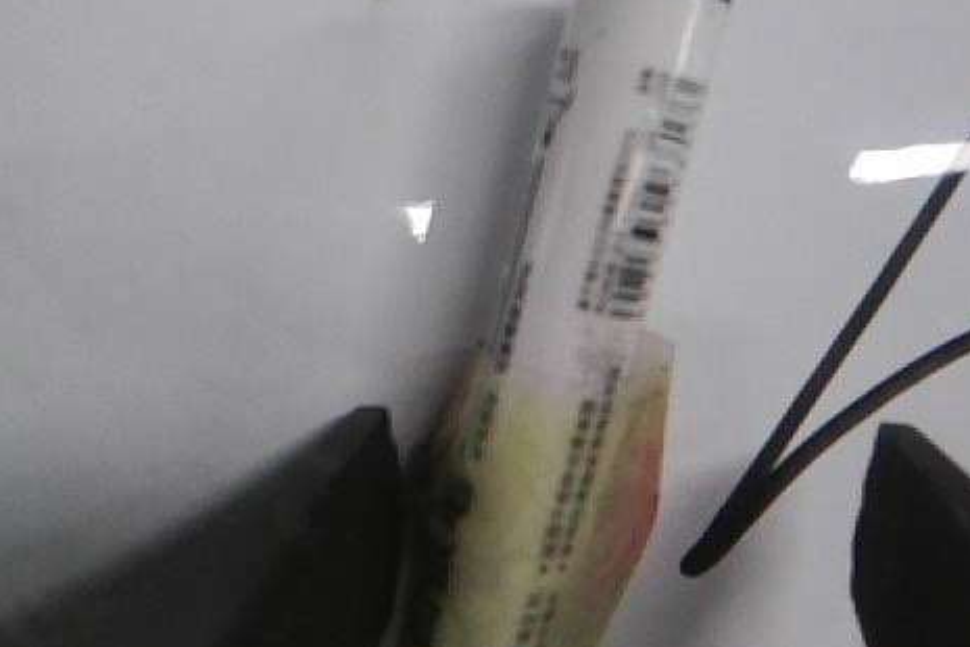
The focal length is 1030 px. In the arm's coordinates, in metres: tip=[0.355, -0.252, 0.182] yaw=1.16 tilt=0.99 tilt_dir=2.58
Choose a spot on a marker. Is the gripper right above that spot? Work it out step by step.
Marker: pixel (635, 190)
Spot straight below the gripper: (627, 495)
Error right in the picture ≈ -0.009 m
Error up in the picture ≈ 0.017 m
Picture right, in the arm's axes = (cos(yaw), sin(yaw)) = (cos(1.16), sin(1.16)) = (0.399, 0.917)
Picture up, in the arm's axes = (-sin(yaw), cos(yaw)) = (-0.917, 0.399)
Move = error right × picture right + error up × picture up = -0.009 × (0.399, 0.917) + 0.017 × (-0.917, 0.399) = (-0.019, -0.001) m
New position = tip + move = (0.355, -0.252) + (-0.019, -0.001) = (0.336, -0.253) m
Length of the move = √((-0.019)² + (-0.001)²) = 0.019 m
Lined up (within 0.02 m)? 0.019 < 0.02, so yes
